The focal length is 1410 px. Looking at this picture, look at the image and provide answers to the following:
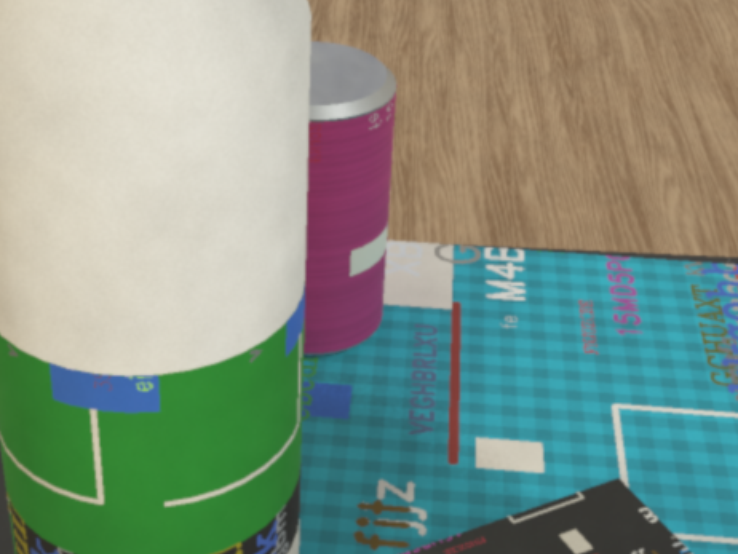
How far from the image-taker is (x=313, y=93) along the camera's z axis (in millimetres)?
553

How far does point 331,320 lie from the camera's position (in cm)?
59.9

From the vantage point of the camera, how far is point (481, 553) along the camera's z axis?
42.4 centimetres

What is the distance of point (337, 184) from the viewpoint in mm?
562

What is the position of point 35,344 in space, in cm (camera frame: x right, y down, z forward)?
(-8.3, 1.7, 35.0)

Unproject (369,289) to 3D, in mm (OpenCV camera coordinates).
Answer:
(0, 5, 603)

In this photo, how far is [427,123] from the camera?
7.055 ft

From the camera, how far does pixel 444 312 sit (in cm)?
64.6

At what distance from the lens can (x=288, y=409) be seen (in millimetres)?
389

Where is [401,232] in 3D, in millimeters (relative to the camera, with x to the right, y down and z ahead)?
(44, -60, 1891)

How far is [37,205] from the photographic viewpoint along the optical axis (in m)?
0.325

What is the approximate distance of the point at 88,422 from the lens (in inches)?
14.10
